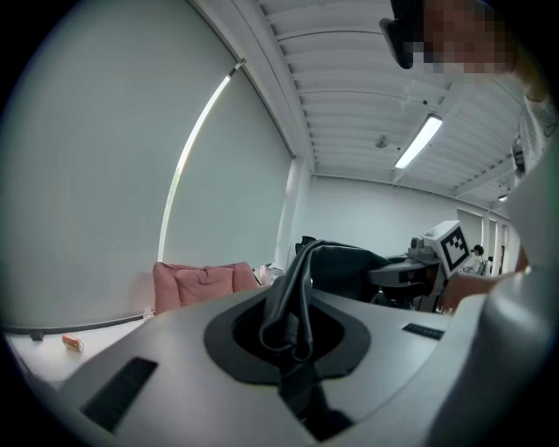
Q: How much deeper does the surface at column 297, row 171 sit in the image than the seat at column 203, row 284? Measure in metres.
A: 1.64 metres
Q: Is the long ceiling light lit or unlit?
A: The long ceiling light is lit.
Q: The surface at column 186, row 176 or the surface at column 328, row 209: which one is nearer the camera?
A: the surface at column 186, row 176
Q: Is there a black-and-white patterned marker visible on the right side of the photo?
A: Yes, a black-and-white patterned marker is visible on the right side.
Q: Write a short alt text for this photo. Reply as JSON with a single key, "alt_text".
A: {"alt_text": "Wide-angle view of a white room with dark material draped in the foreground, pale blinds on the left and a robotic device with a black-and-white marker on the right."}
